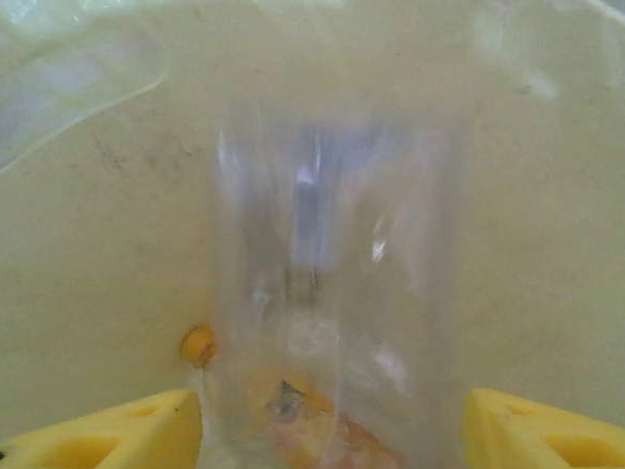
Q: Along the line the hand is pointing, how far ahead of the fingertips does the bin at column 99, row 244 lie in m? A rough figure will do.
A: 0.13
Q: How far must I translate sideways so my jaws align with the bin at column 99, row 244 in m? A rough figure will do. Count right as positive.
A: -0.12
